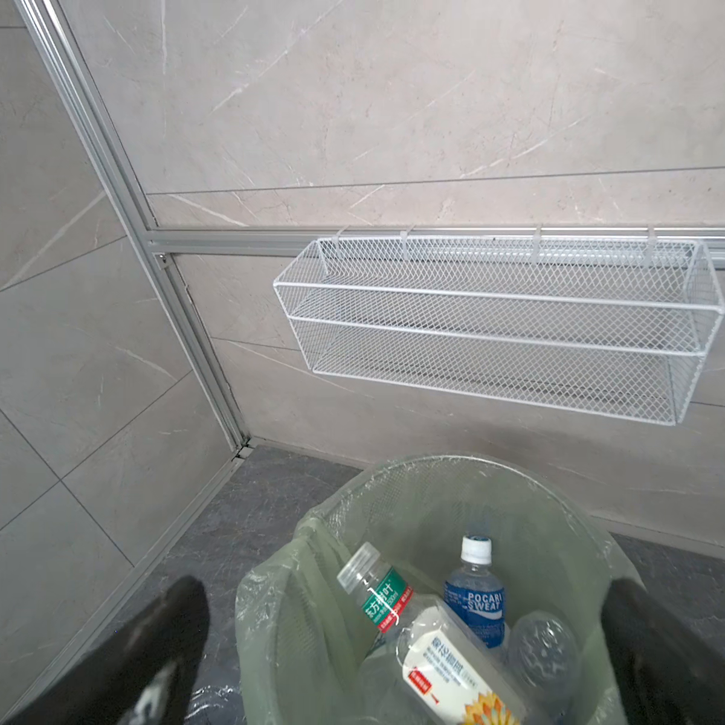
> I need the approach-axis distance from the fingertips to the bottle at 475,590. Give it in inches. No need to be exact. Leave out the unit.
8
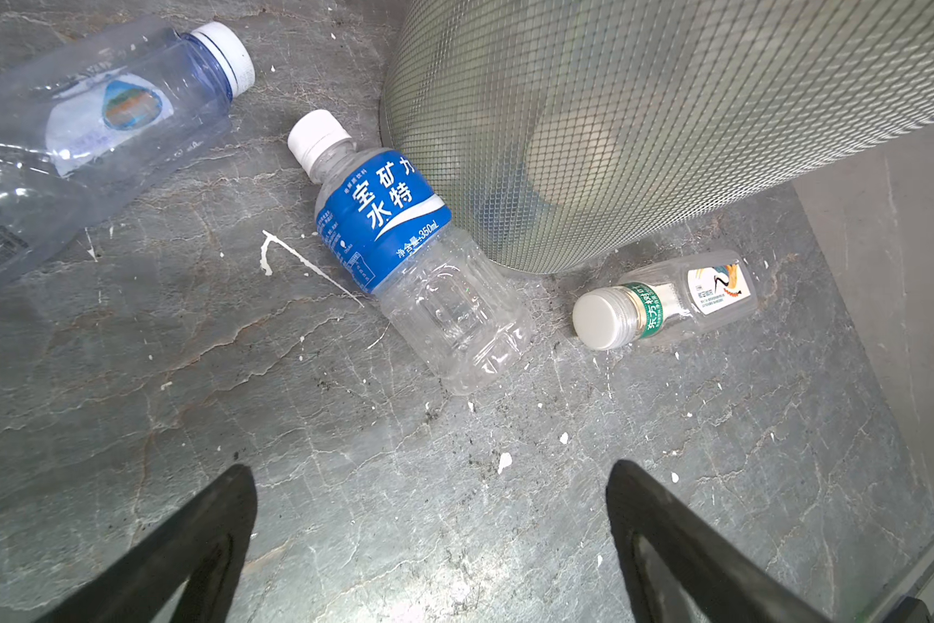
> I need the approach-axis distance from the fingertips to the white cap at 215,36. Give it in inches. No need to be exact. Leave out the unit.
6
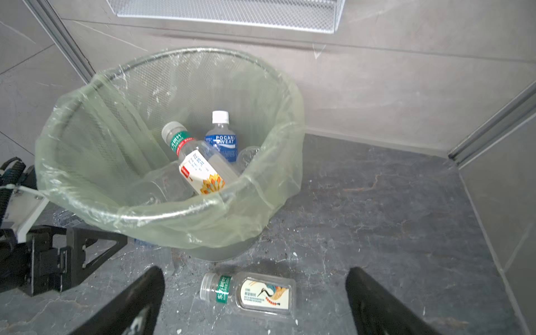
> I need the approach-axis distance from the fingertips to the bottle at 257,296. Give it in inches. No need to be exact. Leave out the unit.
5
